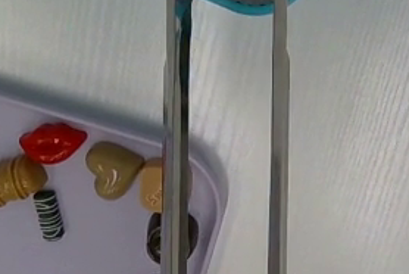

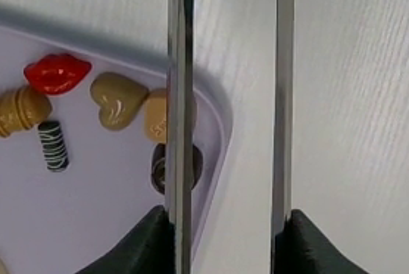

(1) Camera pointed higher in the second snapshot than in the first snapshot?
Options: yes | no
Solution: no
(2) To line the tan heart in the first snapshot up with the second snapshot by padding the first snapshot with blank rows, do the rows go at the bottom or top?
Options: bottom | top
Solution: bottom
